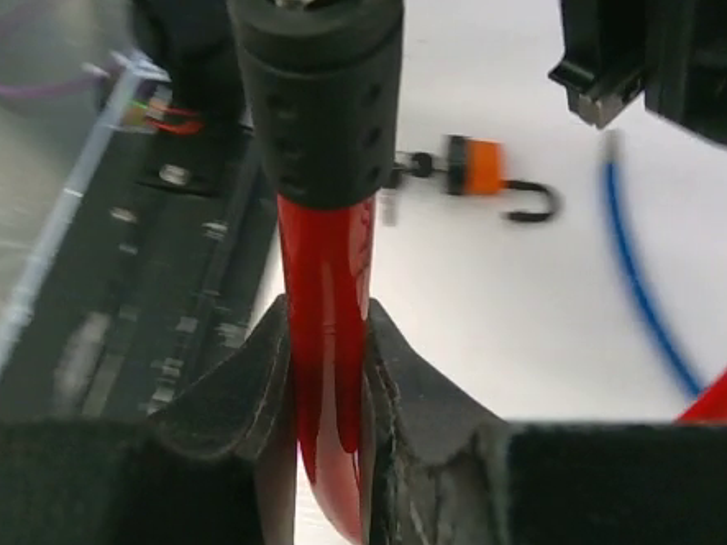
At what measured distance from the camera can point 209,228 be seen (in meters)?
0.472

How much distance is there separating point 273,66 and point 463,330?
38.0cm

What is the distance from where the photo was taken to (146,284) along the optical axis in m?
0.450

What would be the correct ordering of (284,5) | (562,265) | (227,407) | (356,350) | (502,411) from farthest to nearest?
(562,265)
(502,411)
(356,350)
(227,407)
(284,5)

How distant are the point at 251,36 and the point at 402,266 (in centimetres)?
39.4

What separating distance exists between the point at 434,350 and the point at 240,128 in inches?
9.25

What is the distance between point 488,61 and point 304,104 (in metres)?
0.519

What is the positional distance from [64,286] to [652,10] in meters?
0.423

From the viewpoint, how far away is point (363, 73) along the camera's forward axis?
0.066 meters

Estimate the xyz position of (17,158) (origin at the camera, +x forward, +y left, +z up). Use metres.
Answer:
(0.504, 0.282, 0.093)

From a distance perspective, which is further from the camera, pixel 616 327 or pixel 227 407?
pixel 616 327

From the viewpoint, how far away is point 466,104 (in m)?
0.525

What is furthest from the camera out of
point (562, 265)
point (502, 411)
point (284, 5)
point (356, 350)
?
point (562, 265)

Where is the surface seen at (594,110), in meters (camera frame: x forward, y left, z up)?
(0.146, -0.052, 0.037)

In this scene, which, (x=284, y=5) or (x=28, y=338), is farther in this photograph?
(x=28, y=338)

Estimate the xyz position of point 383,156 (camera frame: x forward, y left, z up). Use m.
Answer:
(0.080, -0.002, 0.014)

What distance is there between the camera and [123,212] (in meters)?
0.476

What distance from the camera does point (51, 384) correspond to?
41.4 centimetres

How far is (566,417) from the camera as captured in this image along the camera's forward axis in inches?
15.93

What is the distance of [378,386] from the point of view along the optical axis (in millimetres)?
97

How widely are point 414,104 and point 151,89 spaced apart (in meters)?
0.225

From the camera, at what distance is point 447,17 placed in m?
0.575

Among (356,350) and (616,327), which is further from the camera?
(616,327)
